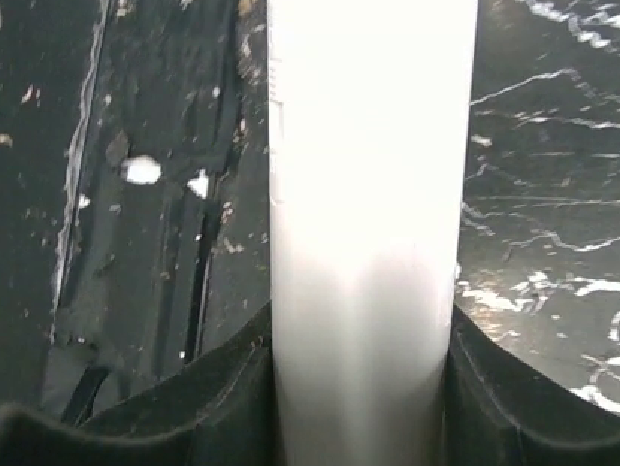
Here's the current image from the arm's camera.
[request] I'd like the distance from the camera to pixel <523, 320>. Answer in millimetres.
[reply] 253 millimetres.
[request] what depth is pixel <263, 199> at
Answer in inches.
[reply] 11.1 inches.
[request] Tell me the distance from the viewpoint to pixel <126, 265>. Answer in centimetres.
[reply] 28.1 centimetres.
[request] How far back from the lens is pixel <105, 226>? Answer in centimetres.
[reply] 28.5 centimetres.
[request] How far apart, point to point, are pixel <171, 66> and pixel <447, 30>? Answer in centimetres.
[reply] 23.4 centimetres.
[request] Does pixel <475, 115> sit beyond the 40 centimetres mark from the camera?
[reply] No.
